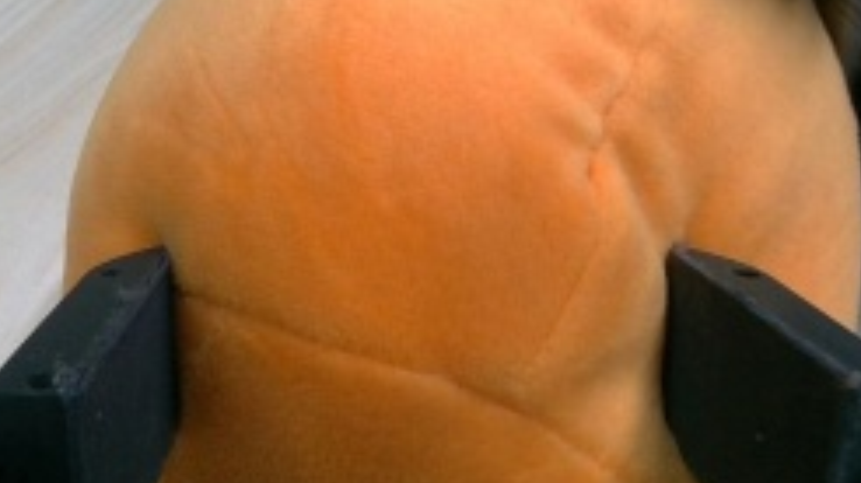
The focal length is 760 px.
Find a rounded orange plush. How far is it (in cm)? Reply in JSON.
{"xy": [470, 89], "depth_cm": 8.1}
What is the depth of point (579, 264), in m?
0.081
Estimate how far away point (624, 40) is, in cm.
8.5
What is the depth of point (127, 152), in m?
0.094
